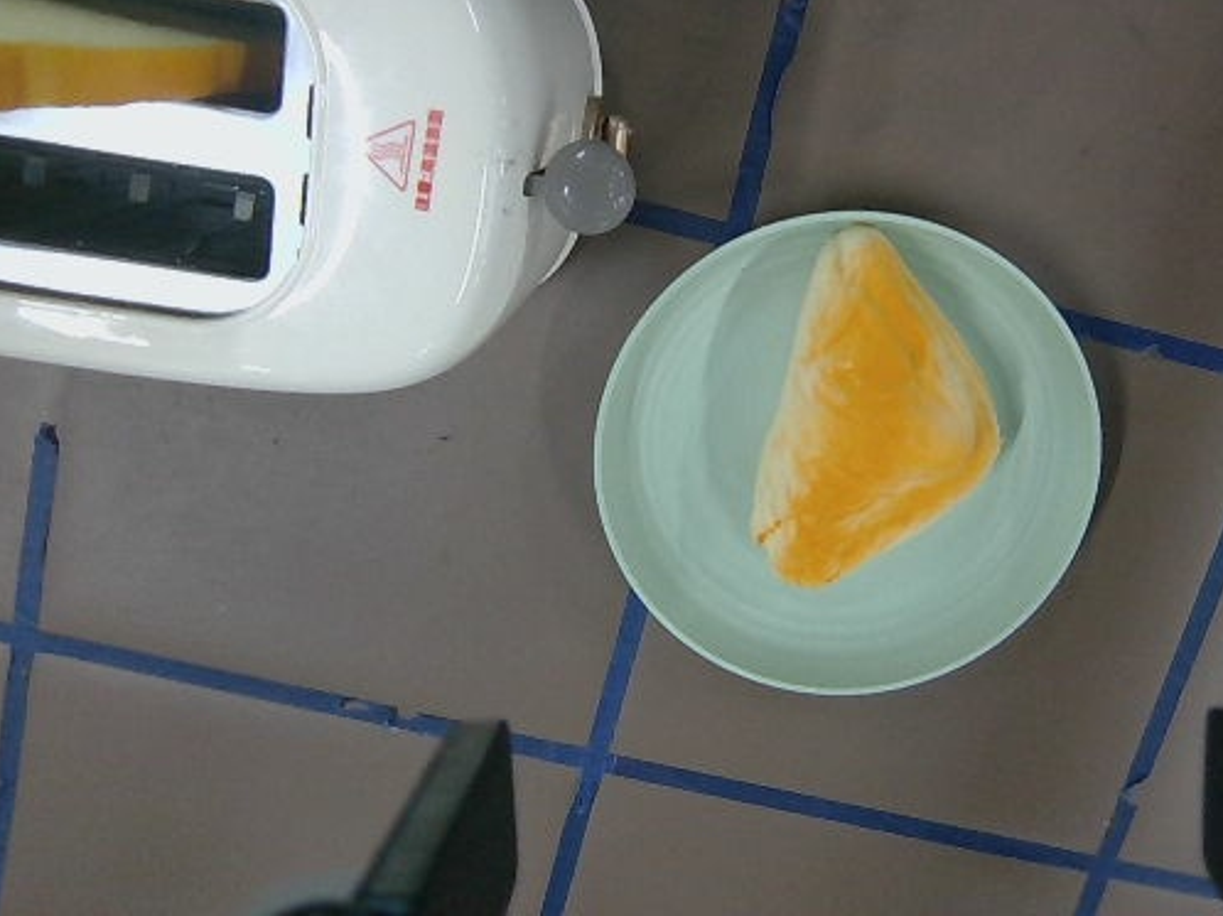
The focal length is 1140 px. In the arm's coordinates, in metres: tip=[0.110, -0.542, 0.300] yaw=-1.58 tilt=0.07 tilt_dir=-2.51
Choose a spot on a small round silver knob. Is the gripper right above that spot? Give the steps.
Small round silver knob: pixel (585, 185)
Going straight down, the gripper lands at: (768, 352)
Offset right in the image ≈ -0.051 m
Offset up in the image ≈ 0.073 m
Image right, in the arm's axes = (cos(yaw), sin(yaw)) = (cos(-1.58), sin(-1.58)) = (-0.009, -1.000)
Image up, in the arm's axes = (-sin(yaw), cos(yaw)) = (1.000, -0.009)
Move = offset right × image right + offset up × image up = -0.051 × (-0.009, -1.000) + 0.073 × (1.000, -0.009) = (0.073, 0.050) m
Target = tip + move = (0.110, -0.542) + (0.073, 0.050) = (0.183, -0.492) m
Distance to move = √(0.073² + 0.050²) = 0.088 m
Lined up (within 0.02 m)? 0.088 ≥ 0.02, so no
